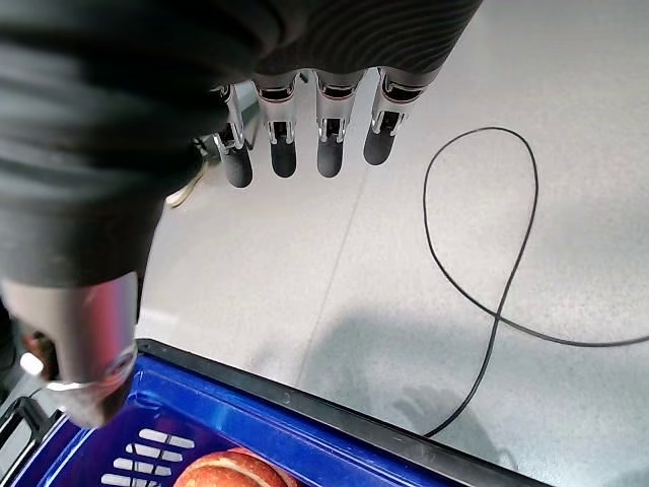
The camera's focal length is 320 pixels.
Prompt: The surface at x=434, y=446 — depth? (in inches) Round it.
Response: About 6 in.

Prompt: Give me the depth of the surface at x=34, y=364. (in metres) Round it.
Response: About 0.07 m.

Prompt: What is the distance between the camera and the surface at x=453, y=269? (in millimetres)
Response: About 609 mm from the camera.

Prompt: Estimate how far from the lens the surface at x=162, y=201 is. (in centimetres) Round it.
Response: 6 cm from the camera.

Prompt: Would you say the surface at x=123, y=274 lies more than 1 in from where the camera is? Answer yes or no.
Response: Yes

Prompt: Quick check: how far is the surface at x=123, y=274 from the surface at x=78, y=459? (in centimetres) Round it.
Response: approx 26 cm

